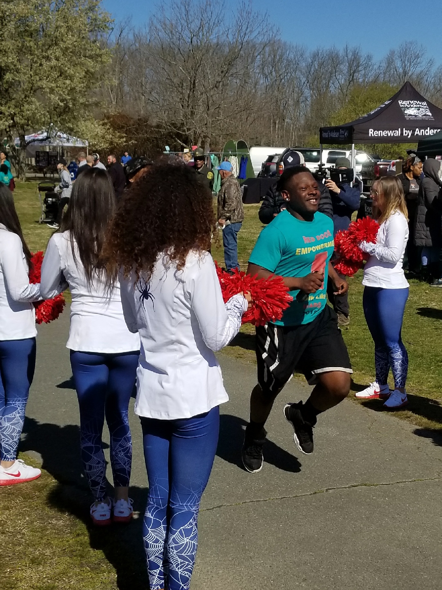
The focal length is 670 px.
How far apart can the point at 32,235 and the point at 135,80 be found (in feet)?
112

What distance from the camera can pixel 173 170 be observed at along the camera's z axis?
261cm

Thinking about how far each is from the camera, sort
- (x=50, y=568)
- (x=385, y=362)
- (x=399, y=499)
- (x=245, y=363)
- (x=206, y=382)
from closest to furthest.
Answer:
(x=206, y=382) < (x=50, y=568) < (x=399, y=499) < (x=385, y=362) < (x=245, y=363)

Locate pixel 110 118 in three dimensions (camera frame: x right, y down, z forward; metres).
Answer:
(-8.27, -13.24, 50.25)

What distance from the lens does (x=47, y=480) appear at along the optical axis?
170 inches

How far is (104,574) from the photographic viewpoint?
3.25 metres

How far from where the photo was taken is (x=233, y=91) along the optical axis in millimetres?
44562

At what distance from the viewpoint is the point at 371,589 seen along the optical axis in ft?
10.3

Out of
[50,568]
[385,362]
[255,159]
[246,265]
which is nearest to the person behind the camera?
[50,568]

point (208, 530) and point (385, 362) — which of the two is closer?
point (208, 530)

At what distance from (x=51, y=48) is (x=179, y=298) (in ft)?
134

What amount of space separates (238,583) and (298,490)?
3.51 feet

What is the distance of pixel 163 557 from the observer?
2.82 metres

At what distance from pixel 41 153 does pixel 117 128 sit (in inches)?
263

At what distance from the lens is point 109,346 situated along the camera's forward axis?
3.41 metres

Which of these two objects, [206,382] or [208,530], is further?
[208,530]

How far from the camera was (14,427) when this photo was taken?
164 inches

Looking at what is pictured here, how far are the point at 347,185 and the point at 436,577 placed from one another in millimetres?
5803

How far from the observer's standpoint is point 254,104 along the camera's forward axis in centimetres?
4650

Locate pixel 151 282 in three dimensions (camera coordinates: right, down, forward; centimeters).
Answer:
(-27, -5, 259)

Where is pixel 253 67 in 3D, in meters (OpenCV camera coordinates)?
(2.22, -15.69, 46.28)

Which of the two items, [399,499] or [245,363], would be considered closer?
[399,499]

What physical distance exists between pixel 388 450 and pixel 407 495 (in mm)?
702
